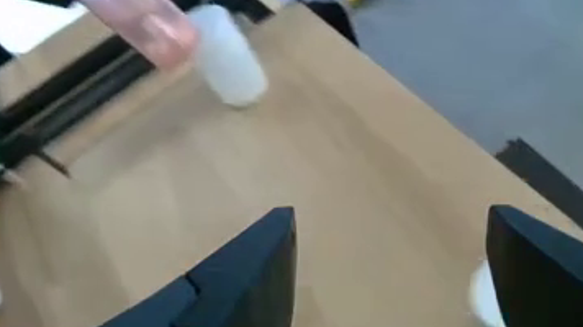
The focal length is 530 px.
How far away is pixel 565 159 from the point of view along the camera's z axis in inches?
49.15

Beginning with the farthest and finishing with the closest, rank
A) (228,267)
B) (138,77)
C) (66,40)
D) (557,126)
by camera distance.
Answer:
1. (557,126)
2. (66,40)
3. (138,77)
4. (228,267)

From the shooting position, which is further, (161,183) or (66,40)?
(66,40)

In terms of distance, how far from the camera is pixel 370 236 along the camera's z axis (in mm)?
268

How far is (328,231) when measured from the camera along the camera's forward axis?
0.278 m

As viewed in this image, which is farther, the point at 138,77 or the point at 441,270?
the point at 138,77

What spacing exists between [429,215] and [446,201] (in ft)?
0.035

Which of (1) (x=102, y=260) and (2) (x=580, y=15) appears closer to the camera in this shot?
(1) (x=102, y=260)

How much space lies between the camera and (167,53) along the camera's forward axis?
0.207m

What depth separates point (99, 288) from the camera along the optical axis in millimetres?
493

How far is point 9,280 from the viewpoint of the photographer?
53.2 cm

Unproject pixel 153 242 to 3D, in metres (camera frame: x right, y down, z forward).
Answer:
(-0.077, 0.044, 0.313)

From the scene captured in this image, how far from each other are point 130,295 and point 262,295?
0.790 feet

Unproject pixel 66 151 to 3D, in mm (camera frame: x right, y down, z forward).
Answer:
(-241, -14, 600)

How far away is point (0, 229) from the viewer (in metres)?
0.571

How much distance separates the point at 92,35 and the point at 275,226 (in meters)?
0.675

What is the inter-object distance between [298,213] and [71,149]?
1.295 ft

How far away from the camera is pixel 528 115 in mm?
1344

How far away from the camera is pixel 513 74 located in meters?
1.425

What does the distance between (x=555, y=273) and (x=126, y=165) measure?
0.311 meters

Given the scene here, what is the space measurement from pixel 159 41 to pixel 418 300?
16.0 cm

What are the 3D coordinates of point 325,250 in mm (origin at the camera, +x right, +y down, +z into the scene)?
(18, 44, 273)

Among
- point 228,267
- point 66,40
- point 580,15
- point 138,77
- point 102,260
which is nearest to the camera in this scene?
point 228,267
